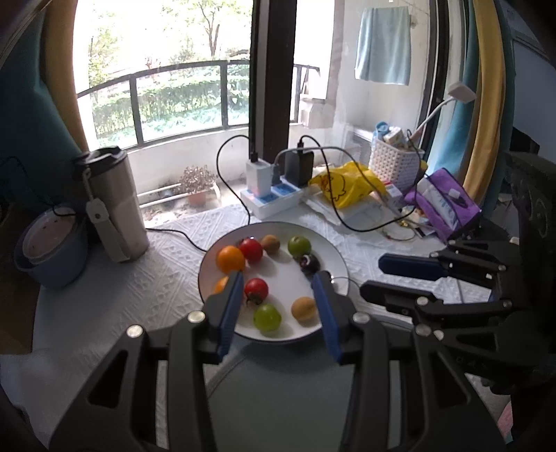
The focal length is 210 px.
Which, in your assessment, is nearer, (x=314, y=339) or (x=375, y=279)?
(x=314, y=339)

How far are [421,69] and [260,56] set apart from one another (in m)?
1.38

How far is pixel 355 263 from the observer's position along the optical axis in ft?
0.96

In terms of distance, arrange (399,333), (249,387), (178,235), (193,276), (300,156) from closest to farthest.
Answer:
1. (399,333)
2. (249,387)
3. (193,276)
4. (178,235)
5. (300,156)

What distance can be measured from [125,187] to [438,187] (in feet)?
2.02

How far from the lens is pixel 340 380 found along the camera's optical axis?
16.3 centimetres

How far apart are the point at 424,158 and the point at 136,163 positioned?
6.298 ft

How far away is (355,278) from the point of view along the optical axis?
0.27 metres

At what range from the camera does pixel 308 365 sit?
0.585 ft

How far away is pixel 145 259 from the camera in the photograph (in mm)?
277

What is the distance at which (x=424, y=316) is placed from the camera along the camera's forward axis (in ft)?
0.30

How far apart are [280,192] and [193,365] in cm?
34.7

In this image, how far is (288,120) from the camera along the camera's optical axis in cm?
41.3

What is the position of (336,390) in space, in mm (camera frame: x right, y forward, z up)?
(59, 155, -162)

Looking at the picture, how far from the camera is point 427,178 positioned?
1.398 ft

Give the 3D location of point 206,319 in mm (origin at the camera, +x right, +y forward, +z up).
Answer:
(-28, 76, -38)

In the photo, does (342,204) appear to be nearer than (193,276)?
No
